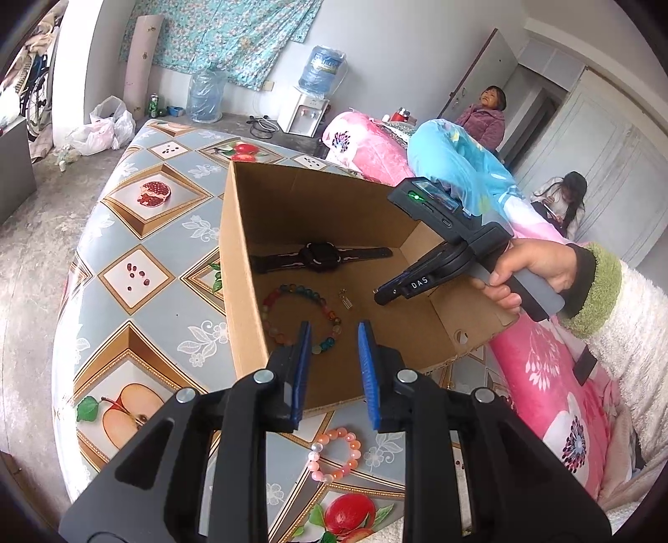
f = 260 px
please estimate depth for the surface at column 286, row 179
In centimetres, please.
25.4 cm
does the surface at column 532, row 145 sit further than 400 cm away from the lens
no
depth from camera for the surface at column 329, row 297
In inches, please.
11.9 in
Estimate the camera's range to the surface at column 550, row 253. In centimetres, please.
18.2 cm
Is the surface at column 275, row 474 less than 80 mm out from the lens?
no
